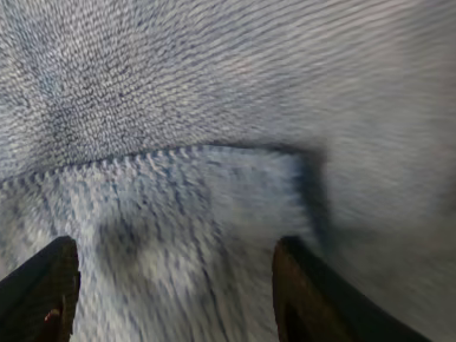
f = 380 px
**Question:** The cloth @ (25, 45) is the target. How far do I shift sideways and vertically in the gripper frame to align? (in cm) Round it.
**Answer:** left by 4, then up by 5

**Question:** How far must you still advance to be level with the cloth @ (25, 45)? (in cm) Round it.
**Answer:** 3

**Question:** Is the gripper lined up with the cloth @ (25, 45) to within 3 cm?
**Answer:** no

